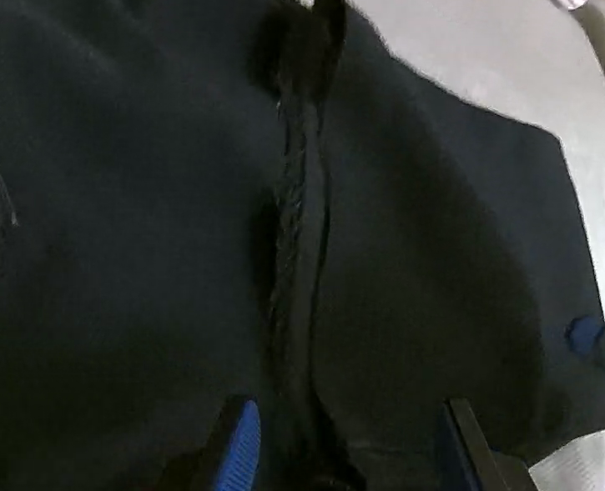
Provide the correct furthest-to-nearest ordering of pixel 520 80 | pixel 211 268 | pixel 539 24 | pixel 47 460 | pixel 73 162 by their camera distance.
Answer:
pixel 539 24 > pixel 520 80 > pixel 211 268 > pixel 73 162 > pixel 47 460

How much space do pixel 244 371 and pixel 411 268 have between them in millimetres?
79

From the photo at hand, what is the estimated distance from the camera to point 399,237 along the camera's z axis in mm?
196

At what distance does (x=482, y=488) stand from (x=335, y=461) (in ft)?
0.276

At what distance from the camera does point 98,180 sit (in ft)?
0.474

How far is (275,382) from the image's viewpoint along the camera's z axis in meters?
0.160

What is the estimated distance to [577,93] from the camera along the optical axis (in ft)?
1.621

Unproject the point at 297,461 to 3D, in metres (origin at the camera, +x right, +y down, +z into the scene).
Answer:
(-0.002, 0.068, 0.152)

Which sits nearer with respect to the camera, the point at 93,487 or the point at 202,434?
the point at 93,487

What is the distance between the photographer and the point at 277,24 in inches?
7.22

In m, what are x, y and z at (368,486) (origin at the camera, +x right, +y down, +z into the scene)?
(0.021, 0.080, 0.157)

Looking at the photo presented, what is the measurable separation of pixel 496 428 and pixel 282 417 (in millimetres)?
103

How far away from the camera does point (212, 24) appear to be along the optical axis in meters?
0.176

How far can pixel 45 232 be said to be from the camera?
0.130 meters

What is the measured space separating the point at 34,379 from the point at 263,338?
75 mm

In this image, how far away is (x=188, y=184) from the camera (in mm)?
164

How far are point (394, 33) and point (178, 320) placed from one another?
0.219 meters

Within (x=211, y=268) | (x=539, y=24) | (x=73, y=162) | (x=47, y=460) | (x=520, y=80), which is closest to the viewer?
(x=47, y=460)

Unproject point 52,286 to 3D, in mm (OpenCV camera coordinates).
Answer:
(-68, 10, 128)

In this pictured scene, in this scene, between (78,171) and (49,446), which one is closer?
(49,446)

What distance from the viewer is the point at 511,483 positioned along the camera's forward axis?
8.0cm

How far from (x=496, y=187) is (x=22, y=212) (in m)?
0.235

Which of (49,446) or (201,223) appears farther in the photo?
(201,223)
